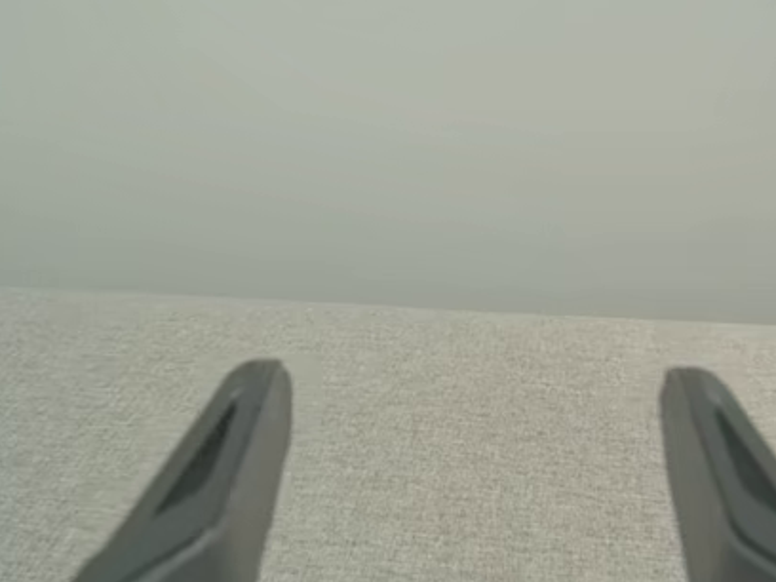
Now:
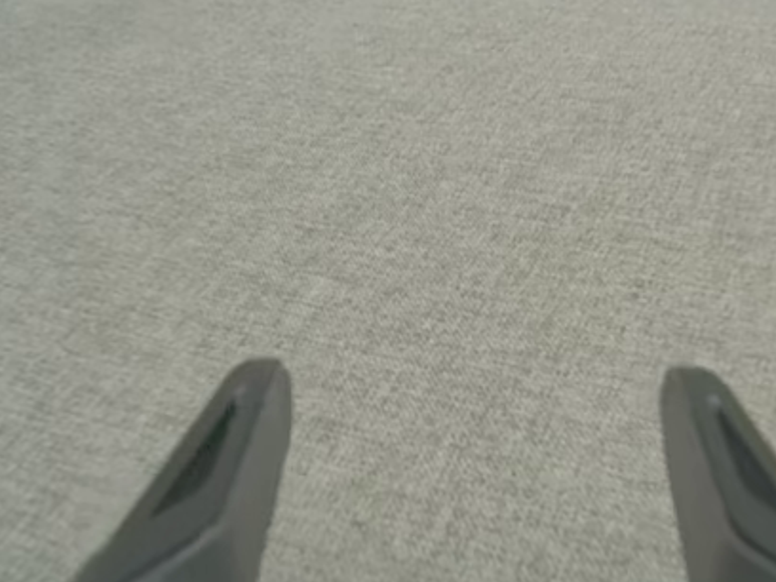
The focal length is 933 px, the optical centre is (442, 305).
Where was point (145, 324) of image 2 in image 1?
out of view
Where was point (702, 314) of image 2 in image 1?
[274, 524]
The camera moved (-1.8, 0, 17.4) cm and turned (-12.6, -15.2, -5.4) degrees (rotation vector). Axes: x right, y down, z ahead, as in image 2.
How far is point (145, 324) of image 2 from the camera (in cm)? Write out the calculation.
Match in image 1: out of view, so can't triangulate
Depth by eye ≈ 17.3 cm
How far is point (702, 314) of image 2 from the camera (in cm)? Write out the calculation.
Match in image 1: (274, 524)
Lens distortion: small
With the camera's turn undone = (274, 524) rotated by (12.6, 15.2, 5.4) degrees = (516, 308)
Shift in x = 516 - 702 = -186 px
Pixels from centre = 516 - 442 = 74 px
Depth = (focal length × move right - pixels from centre × move ahead) / shift = (933 × (-1.8) - 74 × 17.4) / (-186) = (-1679.4 - 1287.6) / (-186) = -2967 / (-186) = 16.0 cm
